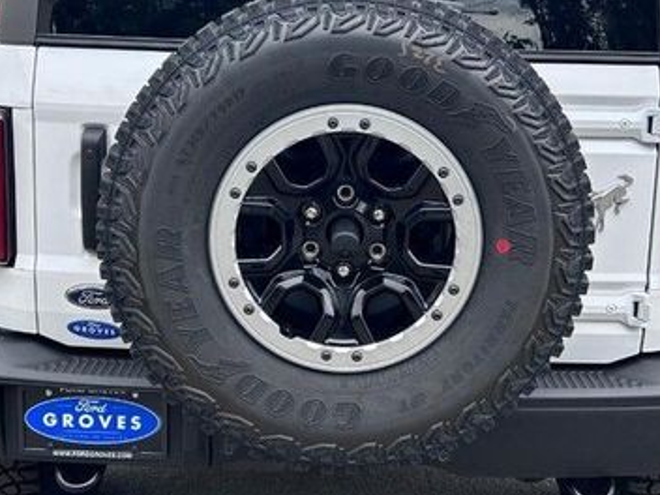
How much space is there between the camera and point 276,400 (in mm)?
2081

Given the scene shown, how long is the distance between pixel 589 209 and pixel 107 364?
3.87 feet

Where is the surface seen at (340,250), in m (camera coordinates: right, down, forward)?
(0.02, 0.01, 2.12)

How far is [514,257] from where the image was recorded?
2.05 meters

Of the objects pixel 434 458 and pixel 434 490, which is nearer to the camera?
pixel 434 458

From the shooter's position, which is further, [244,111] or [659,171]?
[659,171]

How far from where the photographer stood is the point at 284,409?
2.09 meters

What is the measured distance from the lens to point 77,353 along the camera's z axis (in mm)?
2449

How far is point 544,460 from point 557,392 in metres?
0.17

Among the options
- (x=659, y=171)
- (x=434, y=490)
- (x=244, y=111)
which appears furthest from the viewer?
(x=434, y=490)

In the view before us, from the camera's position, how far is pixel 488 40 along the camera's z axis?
2.04 meters

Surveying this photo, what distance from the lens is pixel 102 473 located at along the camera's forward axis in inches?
121

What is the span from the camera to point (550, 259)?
2.05m

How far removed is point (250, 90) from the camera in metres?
1.97

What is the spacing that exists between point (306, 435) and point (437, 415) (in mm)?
279

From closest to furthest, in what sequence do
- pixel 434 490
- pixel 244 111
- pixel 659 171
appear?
pixel 244 111 → pixel 659 171 → pixel 434 490

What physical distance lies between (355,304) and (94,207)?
26.3 inches

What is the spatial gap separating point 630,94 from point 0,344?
1637 mm

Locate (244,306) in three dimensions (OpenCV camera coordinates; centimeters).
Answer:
(-18, 12, 208)

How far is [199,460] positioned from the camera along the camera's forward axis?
7.82 ft

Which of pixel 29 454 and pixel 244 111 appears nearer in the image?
pixel 244 111

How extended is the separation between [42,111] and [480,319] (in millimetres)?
1120

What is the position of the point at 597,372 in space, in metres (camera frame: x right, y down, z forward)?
(0.65, 0.30, 2.44)
